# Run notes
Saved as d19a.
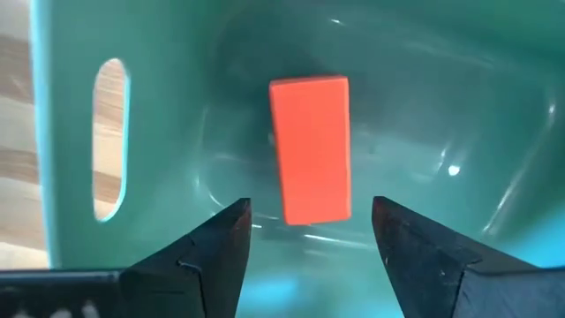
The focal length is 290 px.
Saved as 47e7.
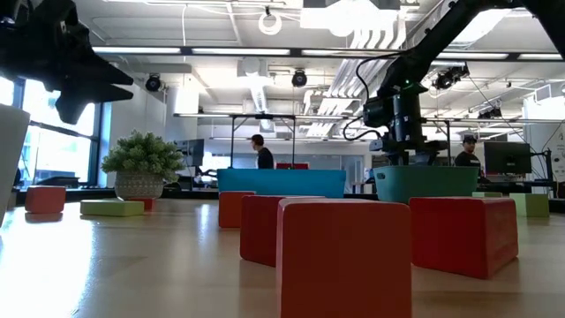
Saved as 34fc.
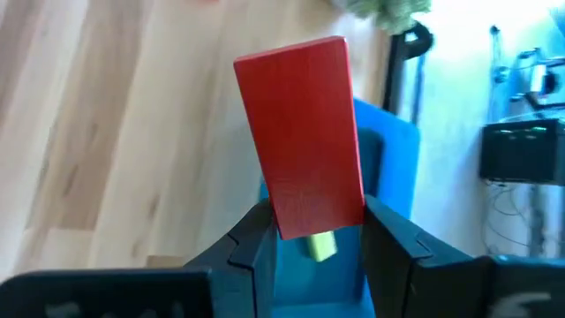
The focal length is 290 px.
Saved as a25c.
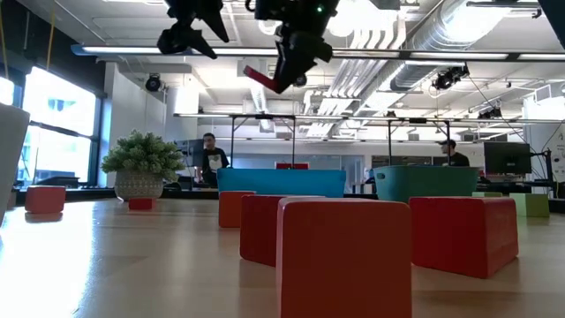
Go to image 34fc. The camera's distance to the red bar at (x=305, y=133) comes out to 87 millimetres.
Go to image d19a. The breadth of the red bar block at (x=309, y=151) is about 30 millimetres.
